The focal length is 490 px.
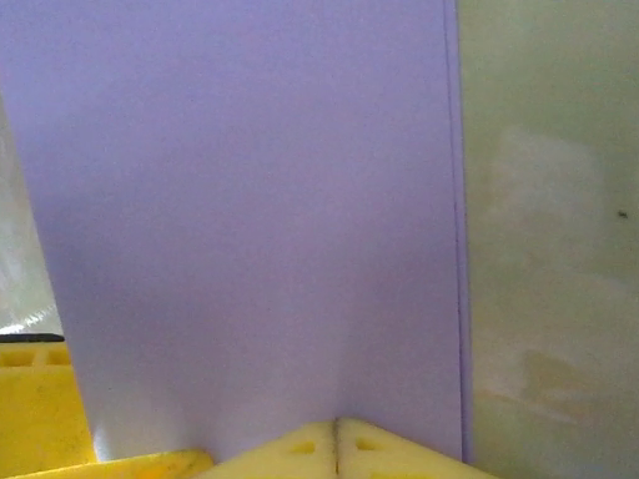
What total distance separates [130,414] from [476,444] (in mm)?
83

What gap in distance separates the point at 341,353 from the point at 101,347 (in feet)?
0.202

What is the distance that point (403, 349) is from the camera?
0.253 ft

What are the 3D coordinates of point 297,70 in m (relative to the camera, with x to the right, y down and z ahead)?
(-0.003, -0.026, 0.075)

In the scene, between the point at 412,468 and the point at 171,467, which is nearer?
the point at 412,468

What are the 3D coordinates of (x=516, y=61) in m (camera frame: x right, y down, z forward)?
(0.023, -0.021, 0.057)

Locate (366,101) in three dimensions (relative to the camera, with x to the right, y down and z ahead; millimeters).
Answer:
(7, -20, 70)

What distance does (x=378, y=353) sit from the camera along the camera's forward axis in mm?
80

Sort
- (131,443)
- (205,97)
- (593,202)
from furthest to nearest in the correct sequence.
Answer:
(131,443)
(205,97)
(593,202)

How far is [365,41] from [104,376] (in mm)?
97

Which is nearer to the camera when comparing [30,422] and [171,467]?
[171,467]

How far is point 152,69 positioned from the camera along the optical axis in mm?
88

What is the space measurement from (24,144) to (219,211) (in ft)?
0.158

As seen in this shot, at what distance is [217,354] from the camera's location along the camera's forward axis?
0.101 metres

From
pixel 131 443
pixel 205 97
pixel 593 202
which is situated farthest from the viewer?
pixel 131 443

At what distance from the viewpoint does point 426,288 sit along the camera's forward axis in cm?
7.2

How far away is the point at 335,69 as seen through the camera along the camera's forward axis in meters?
0.071

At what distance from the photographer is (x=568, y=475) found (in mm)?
65

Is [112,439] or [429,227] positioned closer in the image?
[429,227]

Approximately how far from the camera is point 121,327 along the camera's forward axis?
0.108m

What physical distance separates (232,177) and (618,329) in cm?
6.3

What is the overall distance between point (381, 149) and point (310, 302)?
0.030 metres

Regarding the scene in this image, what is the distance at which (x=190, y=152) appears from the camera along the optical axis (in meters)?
0.090
